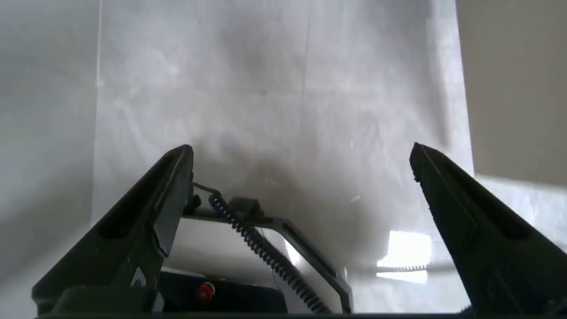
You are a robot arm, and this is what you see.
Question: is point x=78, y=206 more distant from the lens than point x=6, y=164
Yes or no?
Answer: Yes

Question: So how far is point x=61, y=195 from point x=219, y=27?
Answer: 22.0 in

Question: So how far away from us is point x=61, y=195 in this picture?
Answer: 27.3 in

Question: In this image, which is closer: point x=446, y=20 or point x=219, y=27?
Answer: Point x=446, y=20

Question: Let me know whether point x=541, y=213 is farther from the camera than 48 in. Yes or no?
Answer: No

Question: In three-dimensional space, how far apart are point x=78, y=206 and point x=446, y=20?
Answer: 38.0 in

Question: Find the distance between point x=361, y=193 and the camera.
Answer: 25.3 in

